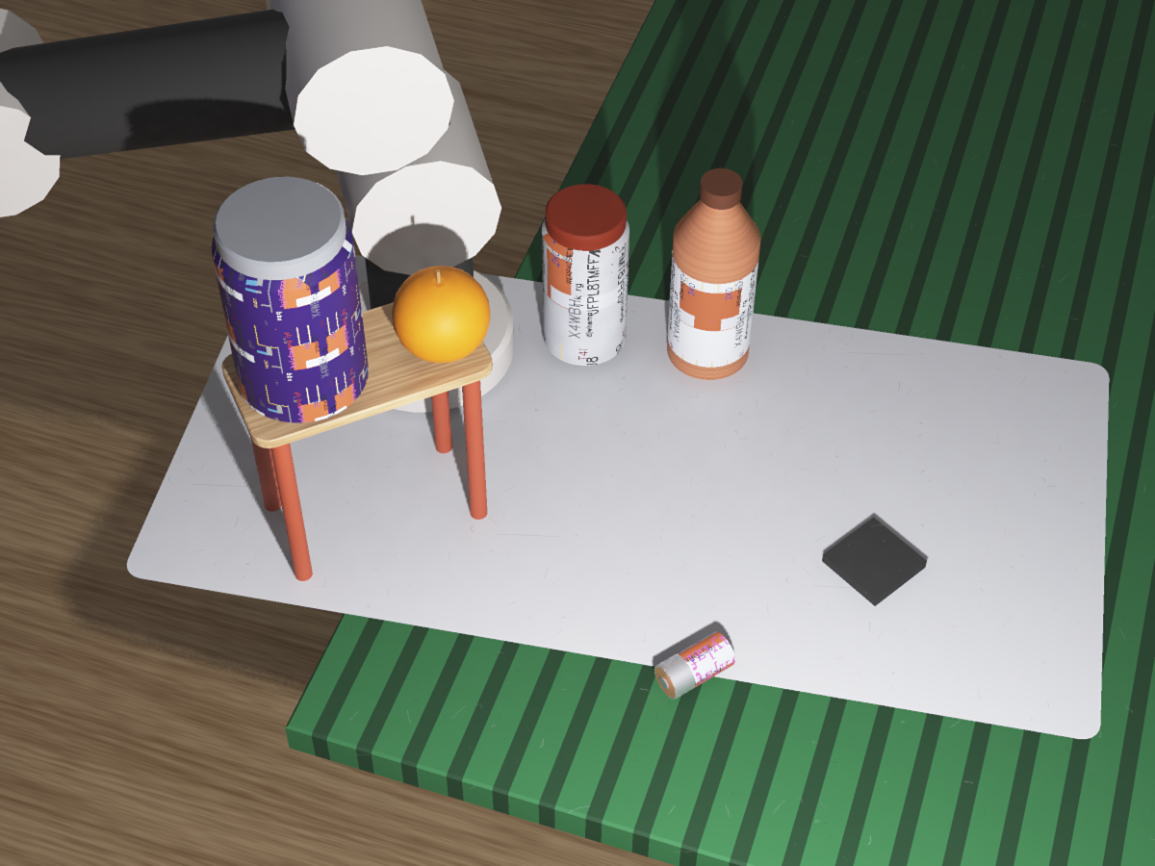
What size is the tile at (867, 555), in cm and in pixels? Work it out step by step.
Actual size ≈ 5.3 cm
Edges: (846, 536), (901, 584)
Size in the image = √((901 − 846)² + (584 − 536)²) = 73 px
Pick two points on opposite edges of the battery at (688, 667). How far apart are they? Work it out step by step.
Actual size ≈ 5.5 cm
Edges: (659, 685), (729, 644)
Size in the image = √((729 − 659)² + (685 − 644)²) = 81 px
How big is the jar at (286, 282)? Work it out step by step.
Actual size ≈ 16.0 cm
Edges: (273, 177), (304, 421)
Size in the image = √((304 − 273)² + (421 − 177)²) = 246 px
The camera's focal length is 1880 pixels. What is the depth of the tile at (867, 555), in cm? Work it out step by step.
Depth = focal length × actual size / size in the image = 1880 × 5.3 / 73 = 136.5 cm
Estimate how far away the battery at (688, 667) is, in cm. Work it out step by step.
Depth = focal length × actual size / size in the image = 1880 × 5.5 / 81 = 127.7 cm
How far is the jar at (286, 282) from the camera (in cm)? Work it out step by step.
Depth = focal length × actual size / size in the image = 1880 × 16.0 / 246 = 122.3 cm
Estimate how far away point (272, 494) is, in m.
1.365
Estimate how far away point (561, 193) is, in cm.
139.7
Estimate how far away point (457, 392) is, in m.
1.428
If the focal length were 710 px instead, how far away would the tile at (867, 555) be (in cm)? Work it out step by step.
Depth = focal length × actual size / size in the image = 710 × 5.3 / 73 = 51.5 cm
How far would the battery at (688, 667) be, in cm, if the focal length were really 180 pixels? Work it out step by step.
Depth = focal length × actual size / size in the image = 180 × 5.5 / 81 = 12.2 cm
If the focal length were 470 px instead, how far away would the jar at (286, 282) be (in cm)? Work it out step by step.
Depth = focal length × actual size / size in the image = 470 × 16.0 / 246 = 30.6 cm
